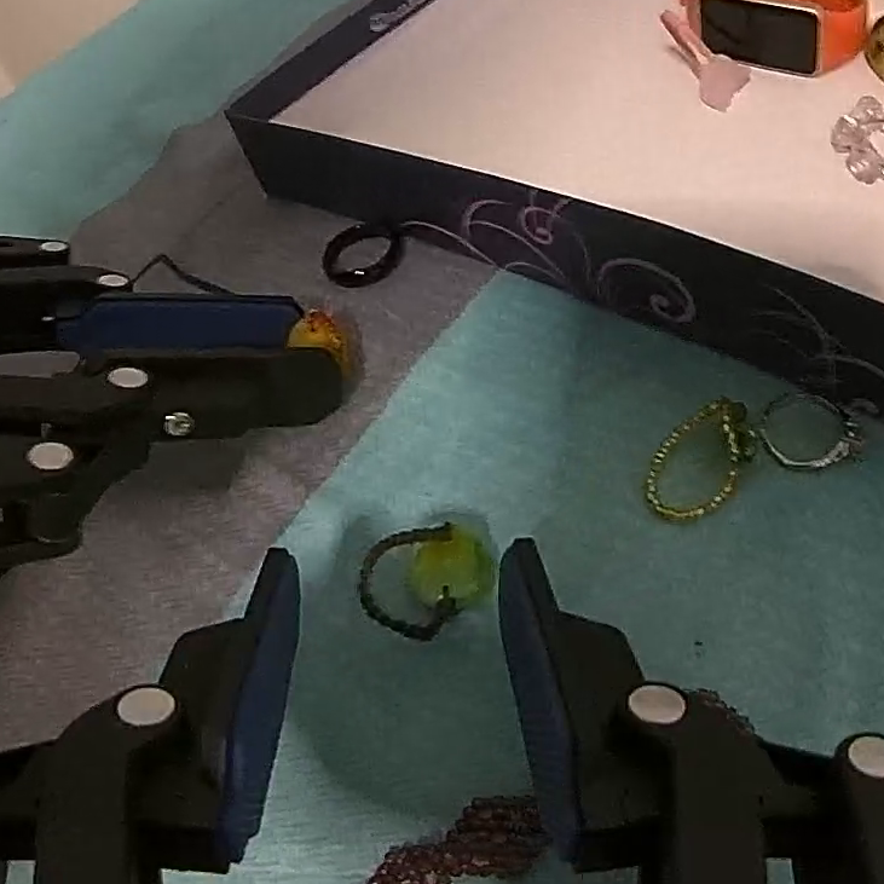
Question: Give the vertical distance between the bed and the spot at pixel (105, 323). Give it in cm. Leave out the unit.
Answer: 3

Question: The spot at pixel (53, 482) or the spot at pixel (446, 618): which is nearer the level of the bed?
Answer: spot at pixel (446, 618)

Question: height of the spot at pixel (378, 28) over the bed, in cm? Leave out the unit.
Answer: 2

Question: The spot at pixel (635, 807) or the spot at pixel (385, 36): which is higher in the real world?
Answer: spot at pixel (635, 807)

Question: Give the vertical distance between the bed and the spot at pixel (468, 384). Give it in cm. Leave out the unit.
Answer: 0

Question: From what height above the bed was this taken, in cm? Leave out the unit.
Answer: 13

